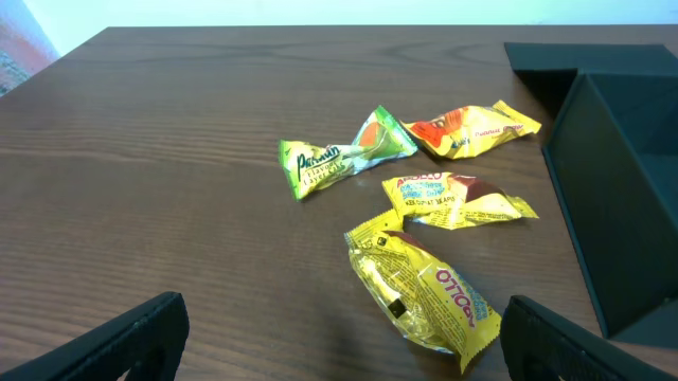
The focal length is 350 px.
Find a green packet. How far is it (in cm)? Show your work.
Position in the image: (316, 165)
Edges: (285, 171), (399, 126)
Span in pixels = sqrt((399 - 285)^2 + (171 - 126)^2) = 123 px
True span: about 11.2 cm
Distance = focal length * true span / span in pixels = 350 * 11.2 / 123 = 31.9 cm
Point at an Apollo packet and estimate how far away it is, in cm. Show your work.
Position in the image: (448, 200)
Edges: (458, 175), (462, 227)
Span in pixels = sqrt((462 - 458)^2 + (227 - 175)^2) = 52 px
True span: about 4.1 cm
Distance = focal length * true span / span in pixels = 350 * 4.1 / 52 = 27.6 cm
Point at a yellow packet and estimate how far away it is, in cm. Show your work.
Position in the image: (441, 313)
Edges: (354, 229), (478, 351)
Span in pixels = sqrt((478 - 354)^2 + (351 - 229)^2) = 174 px
True span: about 10.5 cm
Distance = focal length * true span / span in pixels = 350 * 10.5 / 174 = 21.1 cm
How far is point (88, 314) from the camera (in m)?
0.241
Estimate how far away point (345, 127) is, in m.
0.373
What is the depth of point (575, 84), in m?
0.274
